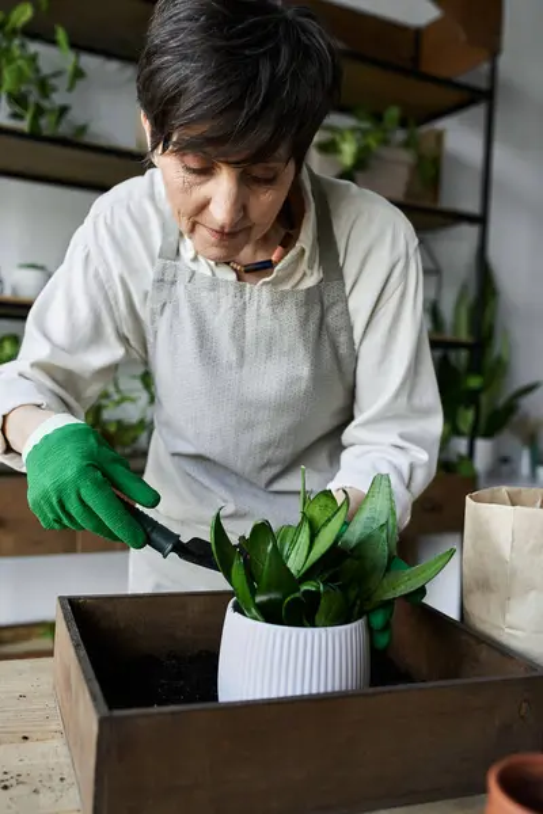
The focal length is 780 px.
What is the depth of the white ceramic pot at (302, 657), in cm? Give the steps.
Opposite edges: (219, 650), (370, 650)
Actual size ≈ 11.4 cm
Size in the image = 370 - 219 = 151 px
Distance from the camera = focal length × actual size / size in the image = 780 × 11.4 / 151 = 58.9 cm
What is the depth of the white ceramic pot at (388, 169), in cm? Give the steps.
Opposite edges: (402, 146), (388, 199)
Actual size ≈ 16.1 cm
Size in the image = √((402 - 388)² + (199 - 146)²) = 55 px
Distance from the camera = focal length × actual size / size in the image = 780 × 16.1 / 55 = 228.3 cm
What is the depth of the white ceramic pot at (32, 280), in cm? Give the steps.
Opposite edges: (10, 278), (49, 278)
Actual size ≈ 9.4 cm
Size in the image = 49 - 10 = 39 px
Distance from the camera = focal length × actual size / size in the image = 780 × 9.4 / 39 = 188.0 cm
